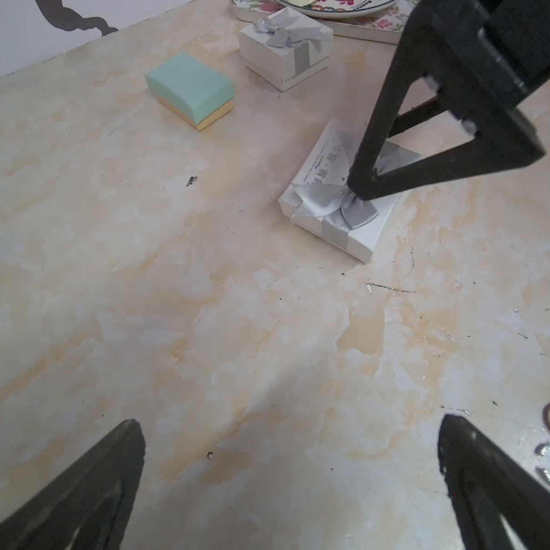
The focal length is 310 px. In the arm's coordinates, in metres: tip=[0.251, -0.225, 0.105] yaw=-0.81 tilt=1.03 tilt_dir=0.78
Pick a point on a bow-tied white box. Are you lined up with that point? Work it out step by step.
Bow-tied white box: at (339, 224)
Going straight down, the gripper lands at: (293, 452)
Offset right in the picture ≈ 0.033 m
Offset up in the picture ≈ 0.122 m
Picture right, in the arm's axes = (cos(yaw), sin(yaw)) = (cos(-0.81), sin(-0.81)) = (0.689, -0.724)
Picture up, in the arm's axes = (-sin(yaw), cos(yaw)) = (0.724, 0.689)
Move = offset right * picture right + offset up * picture up = 0.033 * (0.689, -0.724) + 0.122 * (0.724, 0.689) = (0.111, 0.060) m
New position = tip + move = (0.251, -0.225) + (0.111, 0.060) = (0.362, -0.165) m
Length of the move = sqrt(0.111^2 + 0.060^2) = 0.126 m
Lined up (within 0.02 m)? 0.126 >= 0.02, so no
